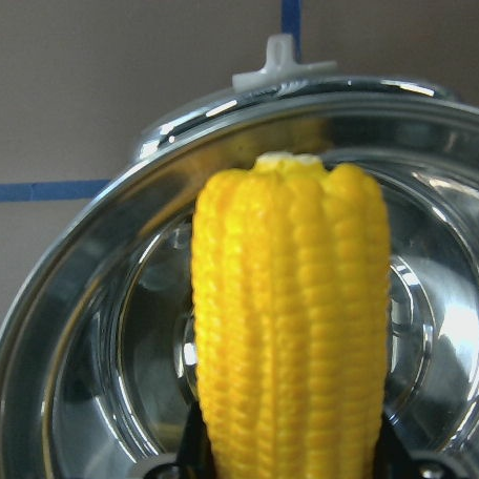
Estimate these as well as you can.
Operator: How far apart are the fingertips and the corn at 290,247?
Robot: 2.9 in, roughly.
